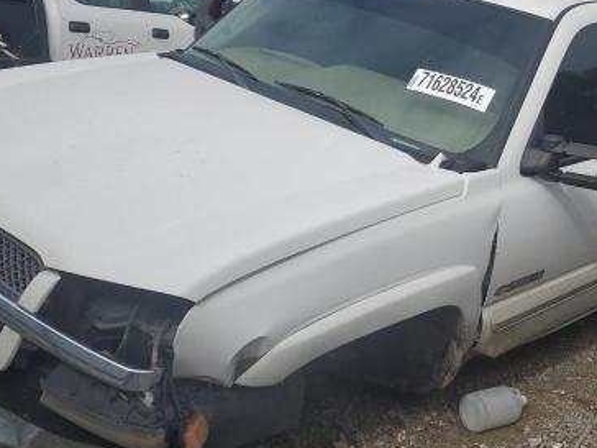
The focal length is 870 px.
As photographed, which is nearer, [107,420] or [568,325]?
[107,420]

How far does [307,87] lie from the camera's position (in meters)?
3.42

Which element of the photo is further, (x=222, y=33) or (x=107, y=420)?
(x=222, y=33)

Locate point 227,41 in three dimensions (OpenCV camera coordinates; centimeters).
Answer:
(-32, -82, 394)

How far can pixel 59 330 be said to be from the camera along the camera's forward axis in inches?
89.0

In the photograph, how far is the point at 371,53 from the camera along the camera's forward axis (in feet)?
11.3

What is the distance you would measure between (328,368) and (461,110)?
3.47 feet

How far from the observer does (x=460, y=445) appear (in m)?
3.38

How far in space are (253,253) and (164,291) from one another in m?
0.26

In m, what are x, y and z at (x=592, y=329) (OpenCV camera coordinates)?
(1.62, 0.58, 4.65)

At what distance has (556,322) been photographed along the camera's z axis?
12.2 feet

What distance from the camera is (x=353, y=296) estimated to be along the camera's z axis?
2.57m

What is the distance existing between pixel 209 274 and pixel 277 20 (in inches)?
77.7

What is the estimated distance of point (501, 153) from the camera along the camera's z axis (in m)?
3.05

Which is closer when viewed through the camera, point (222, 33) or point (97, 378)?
point (97, 378)

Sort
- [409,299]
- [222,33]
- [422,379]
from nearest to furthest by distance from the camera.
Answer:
[409,299], [422,379], [222,33]

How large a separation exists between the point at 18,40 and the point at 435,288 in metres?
5.15

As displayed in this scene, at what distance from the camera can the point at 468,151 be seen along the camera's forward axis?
305 cm

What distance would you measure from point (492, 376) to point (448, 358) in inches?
33.4

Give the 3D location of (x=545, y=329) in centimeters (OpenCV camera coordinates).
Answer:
(107, 45, 367)

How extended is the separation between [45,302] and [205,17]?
2.66 meters

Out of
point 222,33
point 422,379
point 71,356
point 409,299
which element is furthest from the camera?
point 222,33

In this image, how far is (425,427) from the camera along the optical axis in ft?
11.3
